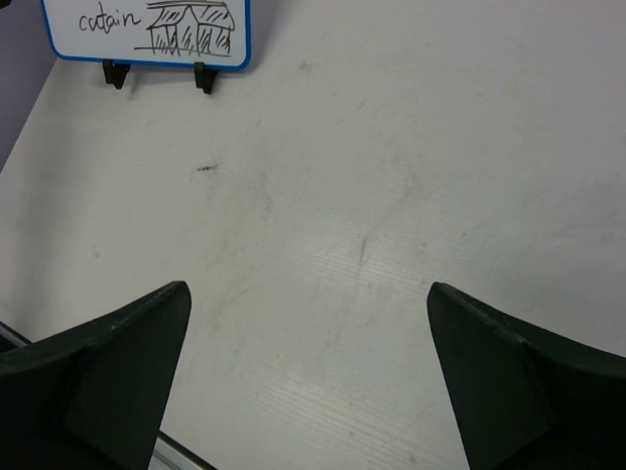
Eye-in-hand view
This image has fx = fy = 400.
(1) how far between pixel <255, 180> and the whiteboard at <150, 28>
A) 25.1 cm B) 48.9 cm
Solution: A) 25.1 cm
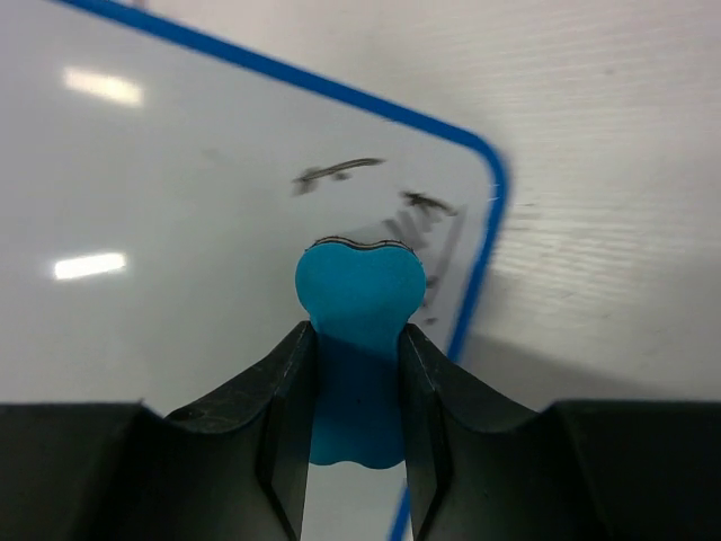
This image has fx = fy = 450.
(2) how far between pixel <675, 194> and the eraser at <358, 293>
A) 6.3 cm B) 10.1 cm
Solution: B) 10.1 cm
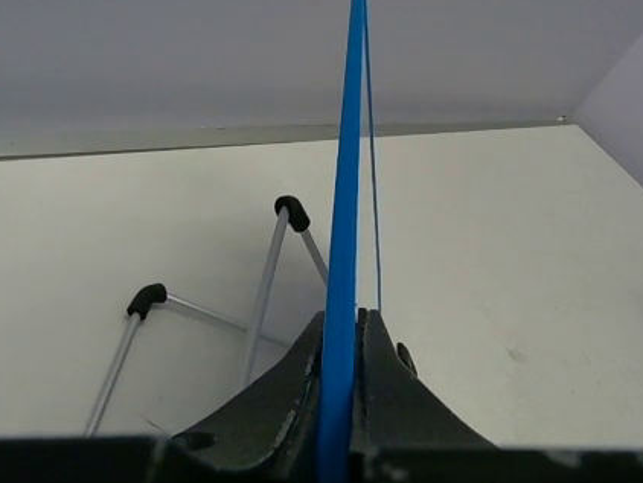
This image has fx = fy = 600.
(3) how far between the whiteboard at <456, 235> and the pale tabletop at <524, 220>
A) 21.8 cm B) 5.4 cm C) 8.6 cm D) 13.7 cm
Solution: D) 13.7 cm
